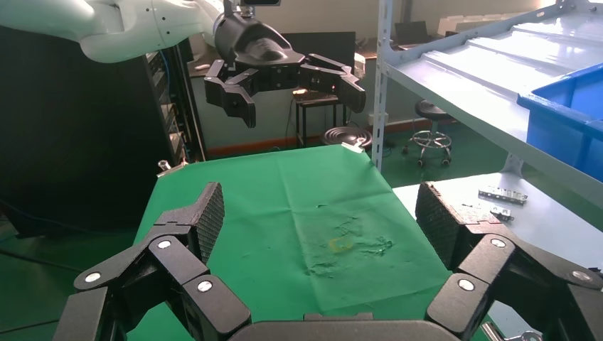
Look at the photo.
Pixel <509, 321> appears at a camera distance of 49.0 cm.
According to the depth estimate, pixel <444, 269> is 54.7 cm from the camera.
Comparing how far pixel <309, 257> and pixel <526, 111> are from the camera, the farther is pixel <309, 257>.
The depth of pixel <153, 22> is 50.1 cm.
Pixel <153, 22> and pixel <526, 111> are 59.1 cm apart.
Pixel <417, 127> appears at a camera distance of 299.5 cm.
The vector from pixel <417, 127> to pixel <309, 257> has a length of 271.4 cm.
